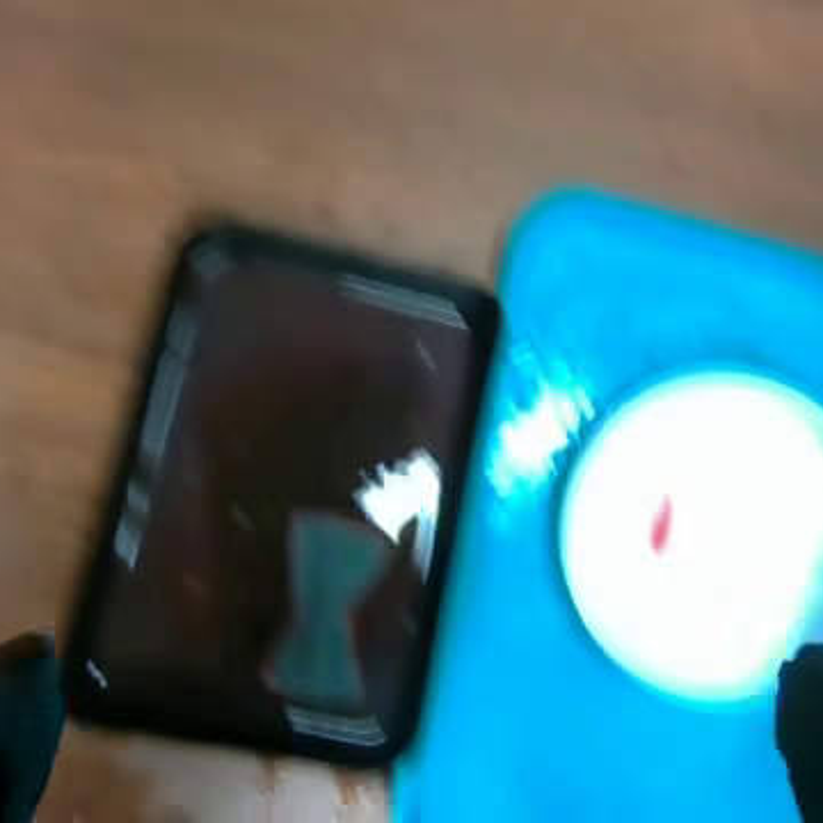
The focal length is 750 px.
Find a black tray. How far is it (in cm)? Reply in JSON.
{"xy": [254, 620], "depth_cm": 41.2}
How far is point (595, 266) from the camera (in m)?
0.470
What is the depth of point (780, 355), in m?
0.481
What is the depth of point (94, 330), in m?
0.419
